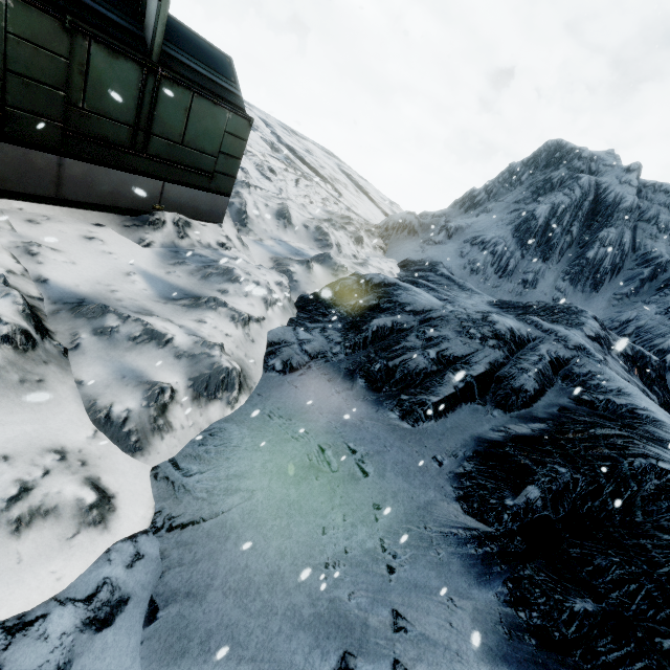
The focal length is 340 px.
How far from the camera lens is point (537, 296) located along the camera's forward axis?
17750 mm

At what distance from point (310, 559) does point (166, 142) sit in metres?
7.47

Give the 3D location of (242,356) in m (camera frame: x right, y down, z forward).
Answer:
(-1.50, 0.35, 5.44)

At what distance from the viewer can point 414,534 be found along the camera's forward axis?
3.87 m

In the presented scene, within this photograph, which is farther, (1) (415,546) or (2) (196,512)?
(1) (415,546)

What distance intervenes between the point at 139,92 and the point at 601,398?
10.1 m

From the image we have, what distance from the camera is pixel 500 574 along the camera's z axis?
3.59 m

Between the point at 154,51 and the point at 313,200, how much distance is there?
13.7 meters

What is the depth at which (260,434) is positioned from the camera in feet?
14.8

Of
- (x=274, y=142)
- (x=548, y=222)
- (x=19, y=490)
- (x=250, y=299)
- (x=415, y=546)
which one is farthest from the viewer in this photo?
(x=274, y=142)

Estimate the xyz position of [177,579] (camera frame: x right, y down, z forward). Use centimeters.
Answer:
(-141, 219, 301)

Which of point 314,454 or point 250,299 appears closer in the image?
point 314,454

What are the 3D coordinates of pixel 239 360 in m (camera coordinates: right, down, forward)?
(-1.51, 0.40, 5.29)

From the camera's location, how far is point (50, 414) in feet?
11.1

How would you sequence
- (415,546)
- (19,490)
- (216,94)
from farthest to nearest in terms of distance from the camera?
(216,94) > (415,546) > (19,490)

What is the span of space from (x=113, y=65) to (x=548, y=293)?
19.5 m

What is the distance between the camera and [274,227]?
11.7m

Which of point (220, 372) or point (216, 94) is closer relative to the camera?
point (220, 372)

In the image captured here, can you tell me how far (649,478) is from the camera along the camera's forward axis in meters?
4.02

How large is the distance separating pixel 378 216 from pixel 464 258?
1362cm

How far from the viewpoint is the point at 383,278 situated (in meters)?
9.02

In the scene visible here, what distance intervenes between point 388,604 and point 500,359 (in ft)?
17.1

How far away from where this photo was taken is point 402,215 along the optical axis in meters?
21.0
